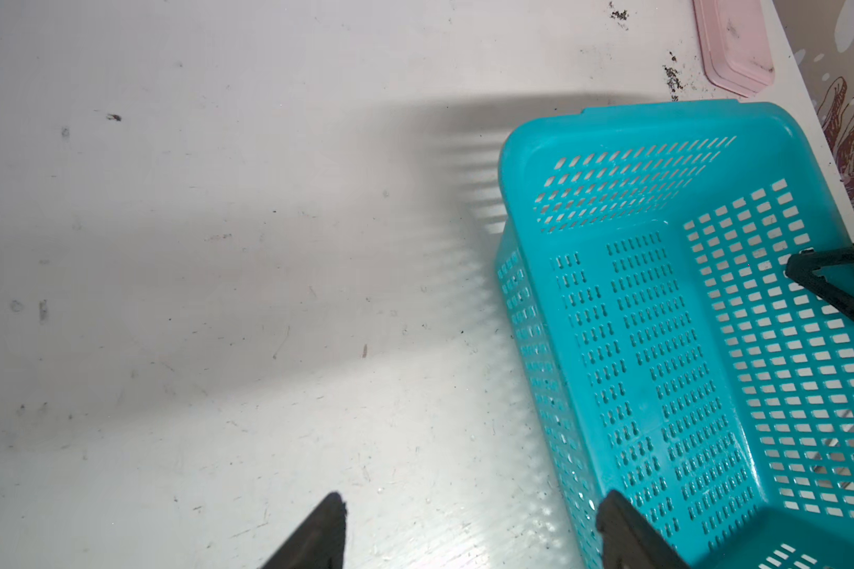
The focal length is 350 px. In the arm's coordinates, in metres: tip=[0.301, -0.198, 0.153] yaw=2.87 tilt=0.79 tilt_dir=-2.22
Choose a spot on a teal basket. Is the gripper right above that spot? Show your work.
Teal basket: at (722, 402)
Spot straight below the gripper: (388, 451)
Error right in the picture ≈ 0.302 m
Error up in the picture ≈ 0.028 m
Picture right, in the arm's axes = (cos(yaw), sin(yaw)) = (cos(2.87), sin(2.87)) = (-0.963, 0.268)
Picture up, in the arm's axes = (-sin(yaw), cos(yaw)) = (-0.268, -0.963)
Move = error right × picture right + error up × picture up = 0.302 × (-0.963, 0.268) + 0.028 × (-0.268, -0.963) = (-0.298, 0.054) m
Goal = tip + move = (0.301, -0.198) + (-0.298, 0.054) = (0.003, -0.144) m
Length of the move = √((-0.298)² + 0.054²) = 0.303 m
Lined up (within 0.02 m)? 0.303 ≥ 0.02, so no
